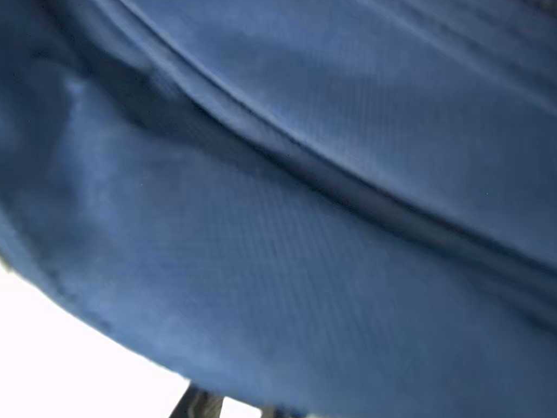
Prompt: distance camera pixel (140, 404)
(Unit: m) Leave out the unit.
Response: 0.141

Prompt: How far is pixel (107, 352) from me, looking through this camera (m)? Leave out the unit.
Response: 0.146

Prompt: Which is closer to the camera if you compare pixel (6, 357) and pixel (240, 79)?
Response: pixel (240, 79)

